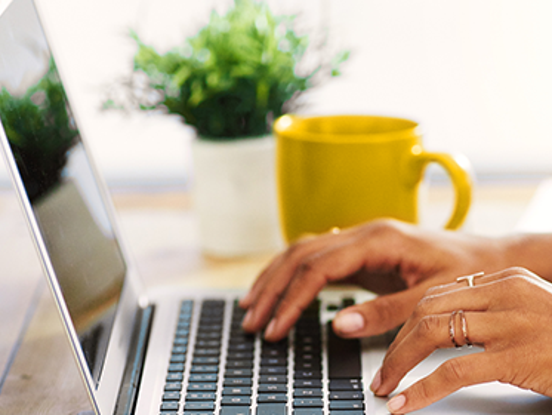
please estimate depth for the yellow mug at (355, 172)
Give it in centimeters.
Roughly 80.1 cm from the viewpoint.

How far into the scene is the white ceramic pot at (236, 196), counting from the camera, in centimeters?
I'd estimate 84.3 cm.

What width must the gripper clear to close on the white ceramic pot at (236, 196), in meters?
It measures about 0.075 m.

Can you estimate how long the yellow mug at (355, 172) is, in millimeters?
I'd put the yellow mug at (355, 172) at 120 mm.

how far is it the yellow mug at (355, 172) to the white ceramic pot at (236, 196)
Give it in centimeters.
My estimate is 9.3 cm.

